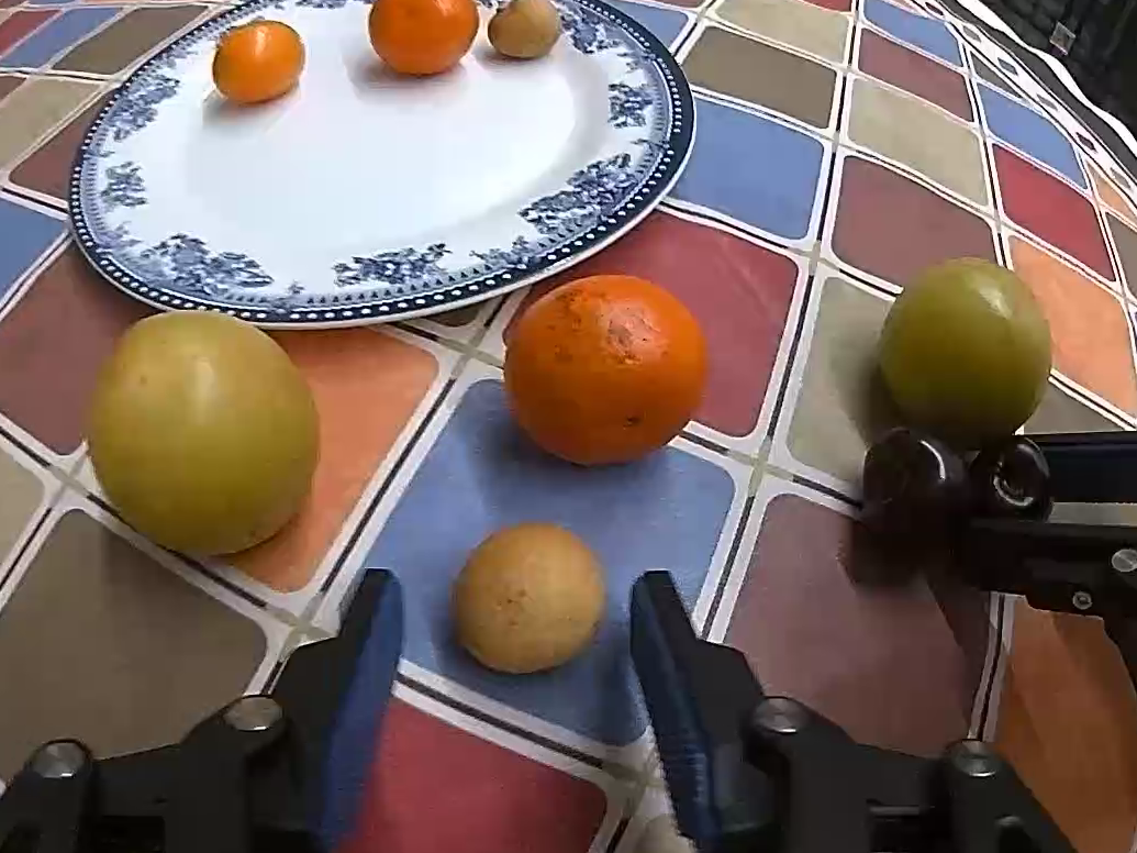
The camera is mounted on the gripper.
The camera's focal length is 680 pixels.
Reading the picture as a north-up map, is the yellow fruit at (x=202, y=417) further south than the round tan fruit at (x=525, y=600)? no
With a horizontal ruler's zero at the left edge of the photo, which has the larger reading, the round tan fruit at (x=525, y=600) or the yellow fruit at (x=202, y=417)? the round tan fruit
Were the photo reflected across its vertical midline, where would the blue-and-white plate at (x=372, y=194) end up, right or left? right
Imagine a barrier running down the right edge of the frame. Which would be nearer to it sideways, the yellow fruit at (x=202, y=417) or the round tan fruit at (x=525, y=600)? the round tan fruit
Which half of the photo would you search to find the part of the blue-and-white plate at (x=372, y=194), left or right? left
